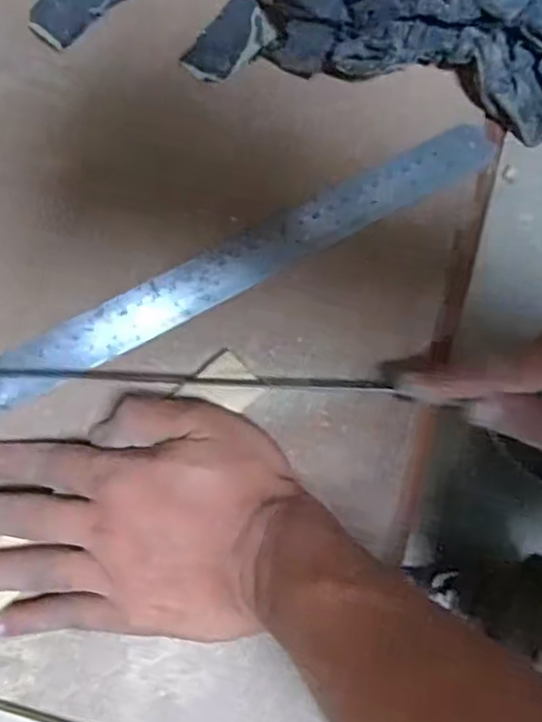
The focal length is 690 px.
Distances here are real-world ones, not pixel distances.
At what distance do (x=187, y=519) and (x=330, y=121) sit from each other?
23.5cm

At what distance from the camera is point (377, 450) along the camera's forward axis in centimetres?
37.7

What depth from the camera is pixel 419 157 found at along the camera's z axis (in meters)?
0.395

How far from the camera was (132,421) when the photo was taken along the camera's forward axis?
34.1 cm

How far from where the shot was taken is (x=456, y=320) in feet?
1.257

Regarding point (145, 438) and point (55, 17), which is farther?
point (55, 17)

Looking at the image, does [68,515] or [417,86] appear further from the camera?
[417,86]

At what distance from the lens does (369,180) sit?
0.393 m

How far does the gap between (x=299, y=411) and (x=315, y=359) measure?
3.0 cm

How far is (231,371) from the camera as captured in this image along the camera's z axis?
0.369 meters

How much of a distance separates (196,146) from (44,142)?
8.5 cm

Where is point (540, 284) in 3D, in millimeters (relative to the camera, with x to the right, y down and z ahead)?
(449, -129, 1178)

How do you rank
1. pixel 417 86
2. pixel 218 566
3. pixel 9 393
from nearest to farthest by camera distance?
pixel 218 566, pixel 9 393, pixel 417 86

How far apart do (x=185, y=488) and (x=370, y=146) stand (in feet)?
0.718

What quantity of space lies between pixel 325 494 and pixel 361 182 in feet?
0.573

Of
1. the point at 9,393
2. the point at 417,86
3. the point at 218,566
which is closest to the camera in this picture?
the point at 218,566

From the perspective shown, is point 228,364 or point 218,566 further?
point 228,364

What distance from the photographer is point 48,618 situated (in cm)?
34.7

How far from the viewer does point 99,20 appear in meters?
0.381

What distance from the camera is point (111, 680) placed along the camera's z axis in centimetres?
35.6

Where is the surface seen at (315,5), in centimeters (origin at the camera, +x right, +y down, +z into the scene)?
(2.4, -19.4, 36.5)

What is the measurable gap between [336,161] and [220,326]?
4.65 inches

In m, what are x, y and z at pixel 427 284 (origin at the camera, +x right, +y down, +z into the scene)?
(0.086, -0.042, 0.386)
